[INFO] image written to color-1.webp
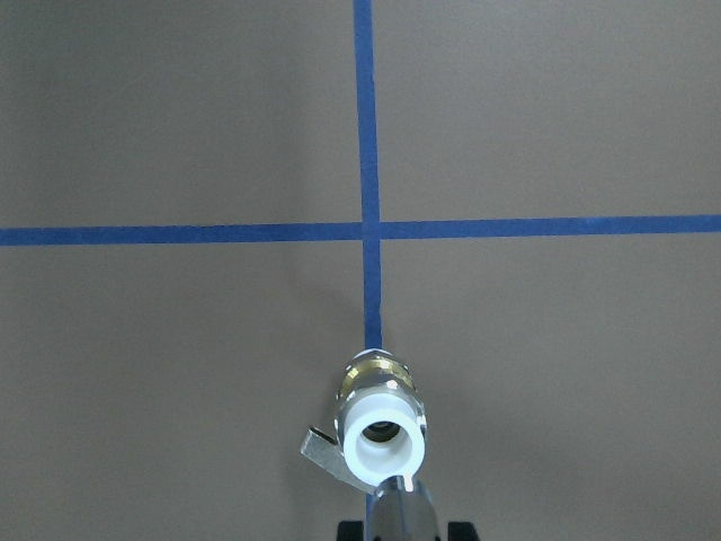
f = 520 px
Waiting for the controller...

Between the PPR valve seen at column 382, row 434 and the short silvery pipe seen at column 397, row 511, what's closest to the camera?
short silvery pipe
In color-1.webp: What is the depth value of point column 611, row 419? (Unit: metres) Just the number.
0.305
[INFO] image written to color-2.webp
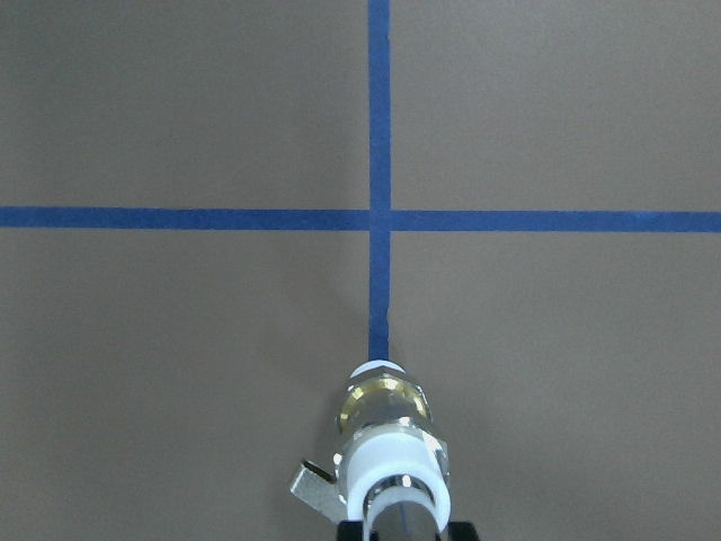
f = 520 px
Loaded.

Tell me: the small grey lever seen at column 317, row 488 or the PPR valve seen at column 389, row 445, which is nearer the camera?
PPR valve
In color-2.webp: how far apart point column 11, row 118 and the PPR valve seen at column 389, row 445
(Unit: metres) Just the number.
0.226
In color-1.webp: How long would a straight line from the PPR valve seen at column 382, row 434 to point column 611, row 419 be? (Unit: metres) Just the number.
0.157
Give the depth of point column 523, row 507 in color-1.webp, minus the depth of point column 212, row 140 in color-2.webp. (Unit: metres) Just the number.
0.068
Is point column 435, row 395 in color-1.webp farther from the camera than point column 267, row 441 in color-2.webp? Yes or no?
Yes.
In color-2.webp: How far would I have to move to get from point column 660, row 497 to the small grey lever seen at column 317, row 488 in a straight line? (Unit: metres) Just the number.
0.180
